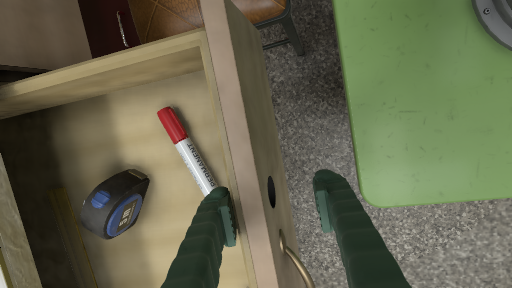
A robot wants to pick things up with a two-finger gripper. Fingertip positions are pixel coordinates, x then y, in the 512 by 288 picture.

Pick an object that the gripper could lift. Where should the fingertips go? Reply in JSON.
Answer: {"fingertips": [[88, 187], [144, 225]]}

